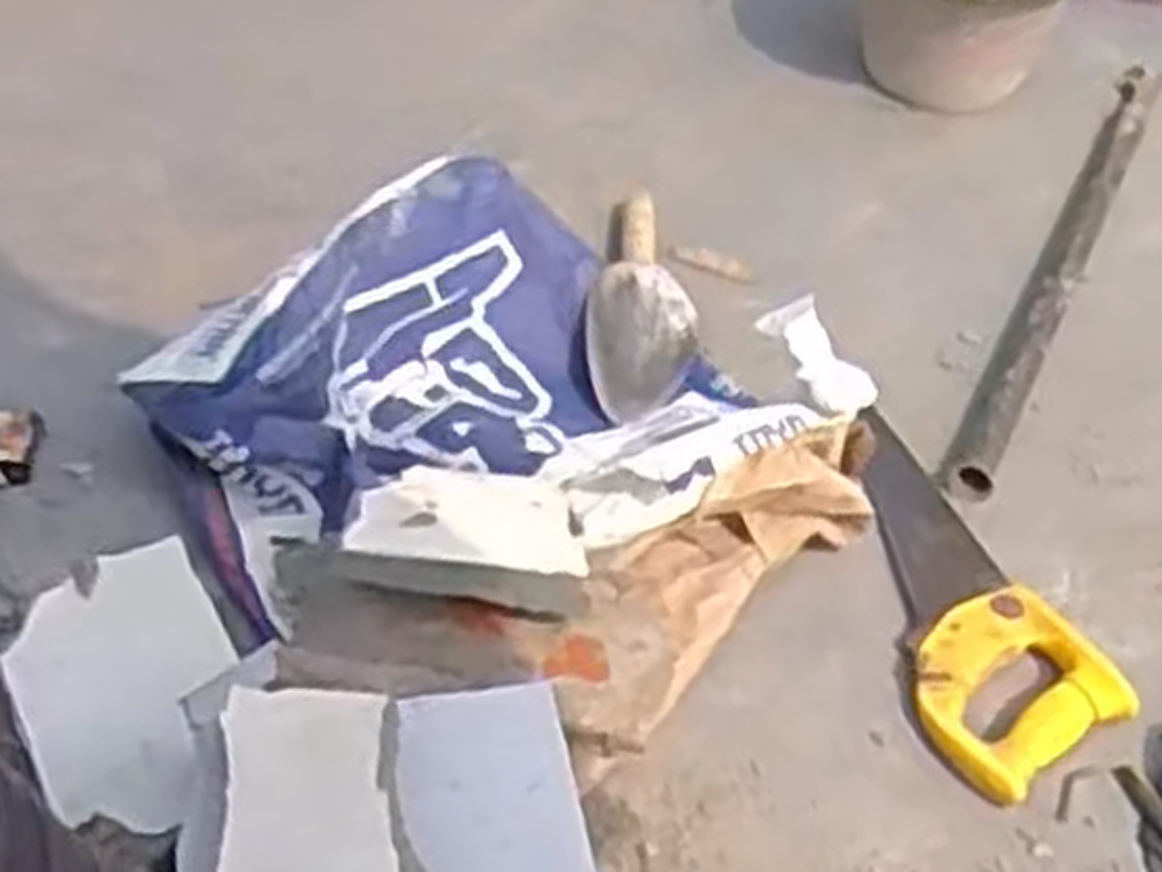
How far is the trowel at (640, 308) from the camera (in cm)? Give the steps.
Edges: (636, 192), (636, 419)
Actual size ≈ 18.3 cm
Apparent size = 419 - 192 = 227 px
Focal length ≈ 1650 px
Distance from the camera = focal length · actual size / apparent size = 1650 · 18.3 / 227 = 133.0 cm
